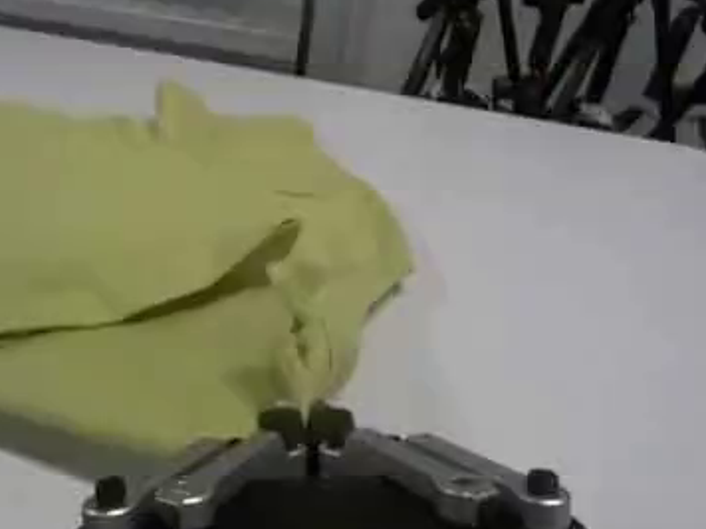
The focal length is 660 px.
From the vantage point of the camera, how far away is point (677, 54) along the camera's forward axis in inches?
50.22

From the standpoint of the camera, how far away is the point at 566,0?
1.128 metres

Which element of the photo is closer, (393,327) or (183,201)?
(393,327)

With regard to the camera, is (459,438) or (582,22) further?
(582,22)

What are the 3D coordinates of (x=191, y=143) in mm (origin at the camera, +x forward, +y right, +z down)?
(483, -122, -90)

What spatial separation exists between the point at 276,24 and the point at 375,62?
0.443 meters

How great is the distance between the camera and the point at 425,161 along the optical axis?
0.545 metres

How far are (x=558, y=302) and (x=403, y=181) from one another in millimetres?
164

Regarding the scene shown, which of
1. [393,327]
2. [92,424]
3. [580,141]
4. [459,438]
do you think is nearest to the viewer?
[92,424]

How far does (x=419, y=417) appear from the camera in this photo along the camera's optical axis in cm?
28.1

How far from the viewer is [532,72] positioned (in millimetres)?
1221

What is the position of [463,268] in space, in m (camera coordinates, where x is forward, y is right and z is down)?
(0.401, 0.064, 0.003)

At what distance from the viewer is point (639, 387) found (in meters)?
0.328

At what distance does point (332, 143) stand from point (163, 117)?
13.7 cm

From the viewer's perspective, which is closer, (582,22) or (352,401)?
(352,401)

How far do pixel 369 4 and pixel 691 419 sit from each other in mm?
1370

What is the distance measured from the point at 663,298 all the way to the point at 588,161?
0.724 feet

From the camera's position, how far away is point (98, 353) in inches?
10.98

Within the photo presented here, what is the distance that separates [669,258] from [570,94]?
2.692ft

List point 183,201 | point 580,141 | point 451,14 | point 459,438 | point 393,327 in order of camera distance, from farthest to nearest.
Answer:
point 451,14 → point 580,141 → point 183,201 → point 393,327 → point 459,438

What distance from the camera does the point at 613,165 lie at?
0.601 m

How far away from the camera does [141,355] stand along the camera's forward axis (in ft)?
0.926

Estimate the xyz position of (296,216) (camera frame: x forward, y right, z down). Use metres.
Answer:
(0.412, -0.037, -0.030)
